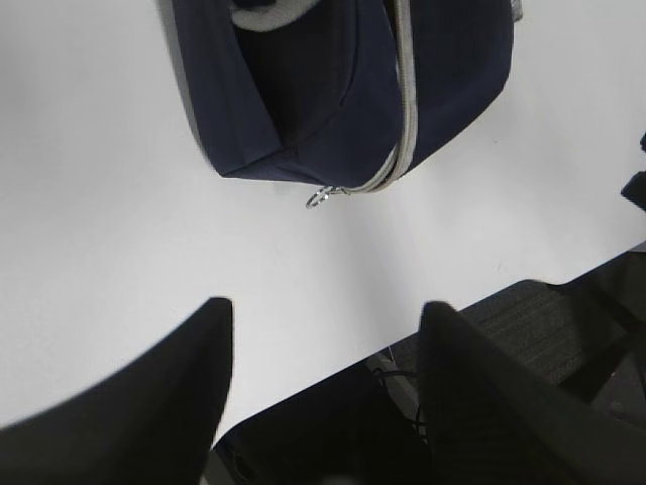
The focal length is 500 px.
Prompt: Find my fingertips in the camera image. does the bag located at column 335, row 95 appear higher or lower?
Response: higher

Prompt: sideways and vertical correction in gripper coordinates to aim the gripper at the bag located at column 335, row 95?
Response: right 0.1 in; up 1.8 in

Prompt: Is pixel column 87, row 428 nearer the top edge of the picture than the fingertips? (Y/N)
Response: N

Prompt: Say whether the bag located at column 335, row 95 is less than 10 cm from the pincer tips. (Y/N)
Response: N

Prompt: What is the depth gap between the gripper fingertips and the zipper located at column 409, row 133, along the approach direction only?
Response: roughly 6.9 in

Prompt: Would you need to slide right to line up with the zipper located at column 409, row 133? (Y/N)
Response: Y

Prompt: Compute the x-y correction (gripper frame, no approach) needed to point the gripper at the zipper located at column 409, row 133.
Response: right 1.8 in; up 0.8 in

